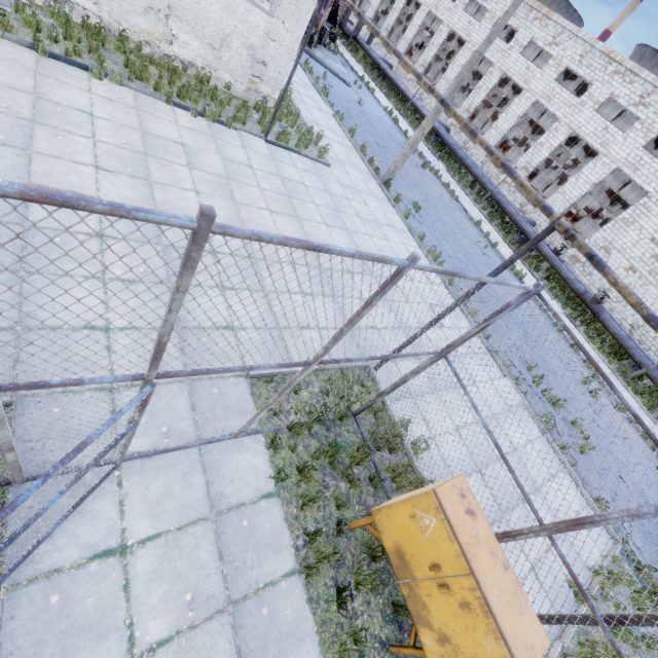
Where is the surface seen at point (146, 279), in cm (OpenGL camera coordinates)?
(-327, 89, -589)

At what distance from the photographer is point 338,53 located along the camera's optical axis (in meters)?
30.8

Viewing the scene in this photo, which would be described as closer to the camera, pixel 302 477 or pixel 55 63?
pixel 302 477

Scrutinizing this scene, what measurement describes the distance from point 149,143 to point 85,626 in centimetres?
923

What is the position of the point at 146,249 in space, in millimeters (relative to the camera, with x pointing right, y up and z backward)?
(-3475, 1517, -6266)

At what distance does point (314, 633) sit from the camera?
13.8ft

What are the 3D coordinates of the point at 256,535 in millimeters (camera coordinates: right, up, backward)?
(-991, -2817, -4496)

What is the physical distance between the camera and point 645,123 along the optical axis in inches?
862

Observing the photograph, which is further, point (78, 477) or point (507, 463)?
point (507, 463)

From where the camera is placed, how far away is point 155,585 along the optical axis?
3.69 metres

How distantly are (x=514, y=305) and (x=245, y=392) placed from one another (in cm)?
431

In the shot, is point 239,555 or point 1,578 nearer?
point 1,578

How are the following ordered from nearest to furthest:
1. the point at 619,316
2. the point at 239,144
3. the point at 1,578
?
1. the point at 1,578
2. the point at 239,144
3. the point at 619,316

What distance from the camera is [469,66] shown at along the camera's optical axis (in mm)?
12500

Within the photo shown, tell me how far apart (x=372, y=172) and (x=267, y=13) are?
6990mm

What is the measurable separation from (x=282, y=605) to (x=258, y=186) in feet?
31.5

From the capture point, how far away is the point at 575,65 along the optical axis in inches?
979

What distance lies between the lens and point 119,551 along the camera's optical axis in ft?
12.1

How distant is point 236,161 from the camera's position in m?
9.87

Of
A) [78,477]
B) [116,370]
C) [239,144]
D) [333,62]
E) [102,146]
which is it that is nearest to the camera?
[78,477]

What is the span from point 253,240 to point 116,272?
512cm

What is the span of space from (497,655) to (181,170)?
33.8ft

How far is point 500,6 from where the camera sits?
2912 cm
